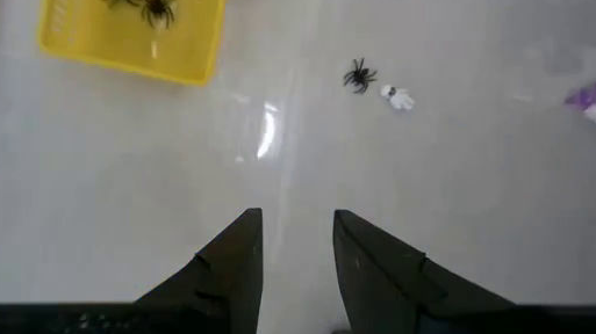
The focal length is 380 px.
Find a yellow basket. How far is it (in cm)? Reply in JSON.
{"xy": [98, 34], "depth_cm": 29.2}
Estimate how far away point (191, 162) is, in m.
0.319
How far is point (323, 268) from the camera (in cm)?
35.4
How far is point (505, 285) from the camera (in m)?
0.407
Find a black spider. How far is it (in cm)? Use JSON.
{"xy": [357, 77], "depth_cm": 35.0}
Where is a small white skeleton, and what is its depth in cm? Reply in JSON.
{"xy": [395, 94], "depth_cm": 35.4}
